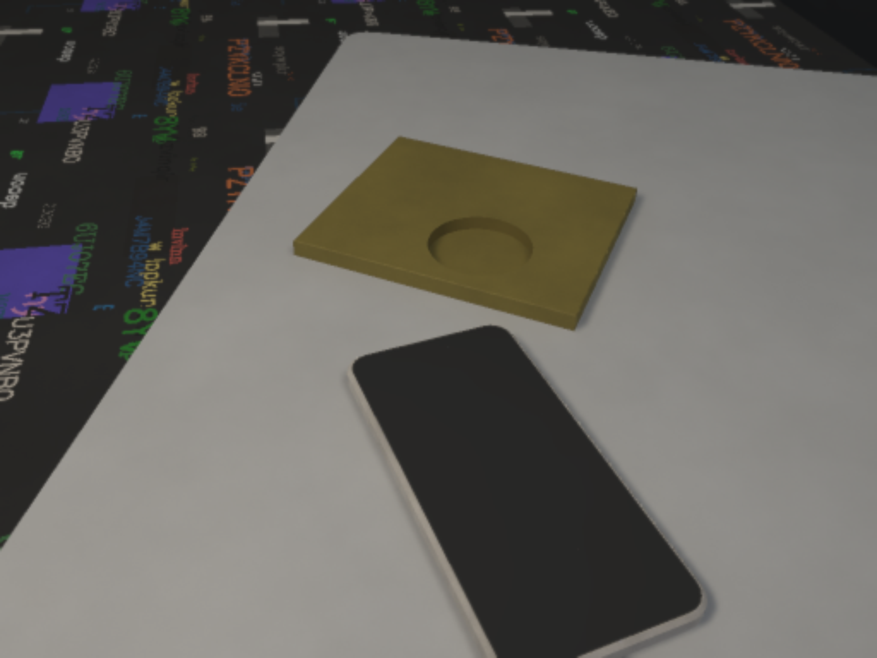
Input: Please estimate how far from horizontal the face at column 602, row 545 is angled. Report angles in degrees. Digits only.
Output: 0
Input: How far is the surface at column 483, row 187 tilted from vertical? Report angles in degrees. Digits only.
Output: 90
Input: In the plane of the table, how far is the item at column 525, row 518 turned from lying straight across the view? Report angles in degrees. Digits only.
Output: 67
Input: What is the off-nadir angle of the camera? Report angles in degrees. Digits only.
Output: 51
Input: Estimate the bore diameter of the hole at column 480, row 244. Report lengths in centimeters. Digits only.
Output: 5.2
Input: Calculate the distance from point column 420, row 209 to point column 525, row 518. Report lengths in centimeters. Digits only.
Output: 20.2
